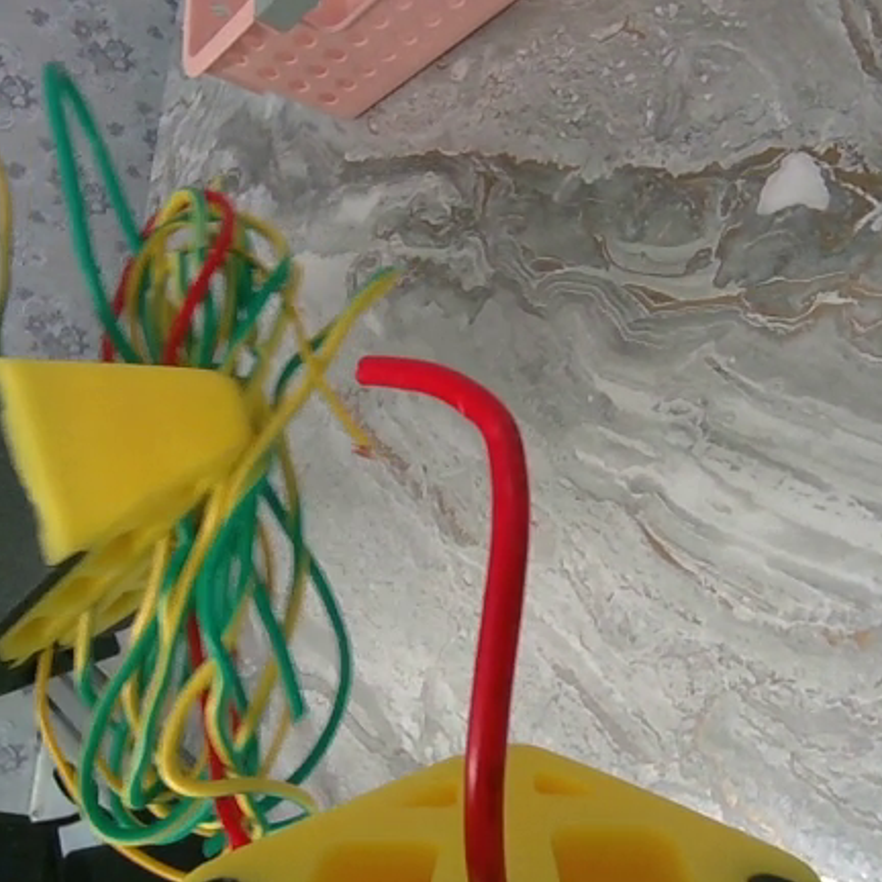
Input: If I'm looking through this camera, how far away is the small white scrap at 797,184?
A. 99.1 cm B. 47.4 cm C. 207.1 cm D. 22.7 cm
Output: D.
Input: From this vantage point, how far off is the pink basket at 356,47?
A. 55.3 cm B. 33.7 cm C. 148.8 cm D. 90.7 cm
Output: B.
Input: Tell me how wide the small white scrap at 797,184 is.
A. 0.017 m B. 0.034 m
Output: A.
